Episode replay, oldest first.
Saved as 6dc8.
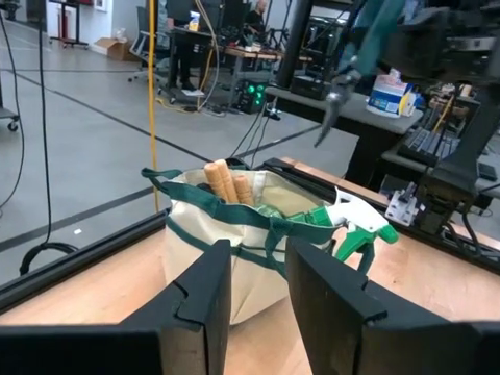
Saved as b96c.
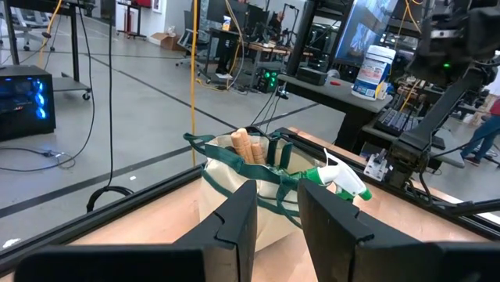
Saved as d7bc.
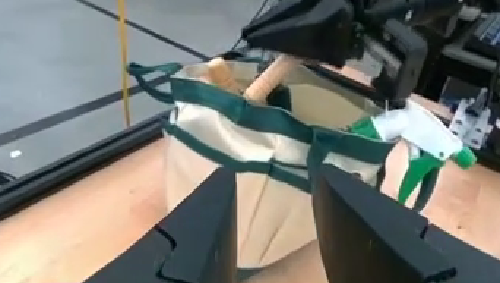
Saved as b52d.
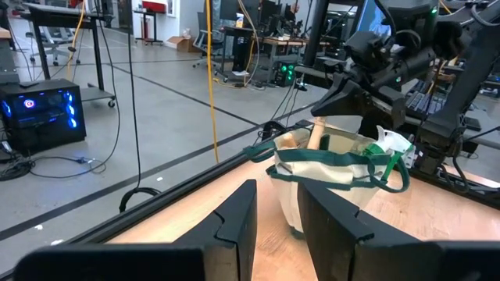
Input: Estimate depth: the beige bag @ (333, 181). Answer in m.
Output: 0.36
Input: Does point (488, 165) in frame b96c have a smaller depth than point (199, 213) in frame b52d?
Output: nope
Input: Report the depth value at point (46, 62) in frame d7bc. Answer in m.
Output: 2.42
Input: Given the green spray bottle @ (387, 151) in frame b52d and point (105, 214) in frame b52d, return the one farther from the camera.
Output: point (105, 214) in frame b52d
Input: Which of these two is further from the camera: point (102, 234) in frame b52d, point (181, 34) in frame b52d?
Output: point (181, 34) in frame b52d
